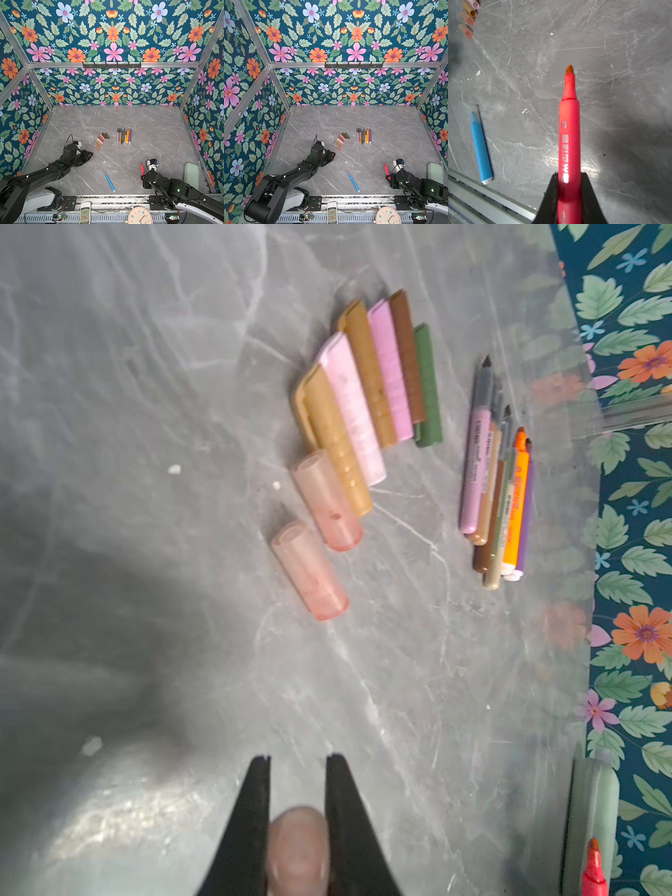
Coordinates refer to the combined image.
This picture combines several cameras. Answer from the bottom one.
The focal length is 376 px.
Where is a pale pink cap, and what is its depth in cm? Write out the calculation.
Location: (297, 848)
Edge pixels: (266, 850), (328, 850)
Apparent span = 328 − 266 = 62 px
True span ≈ 1.1 cm
Depth = focal length × true span / apparent span = 376 × 1.1 / 62 = 6.7 cm
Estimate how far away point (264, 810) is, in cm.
7.3
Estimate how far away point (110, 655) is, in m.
0.101
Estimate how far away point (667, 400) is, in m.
0.646
